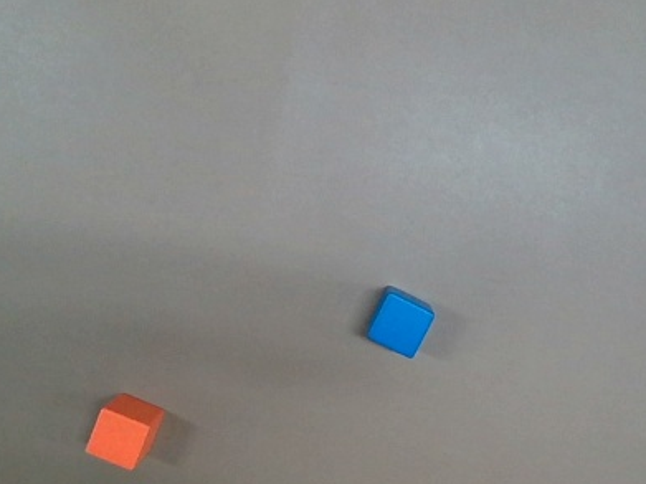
Estimate the camera's range to the blue block at (400, 322). A rough figure will do.
about 24 inches
For a 0.94 inches opening, is the blue block at (400, 322) narrow enough? Return a boolean.
false
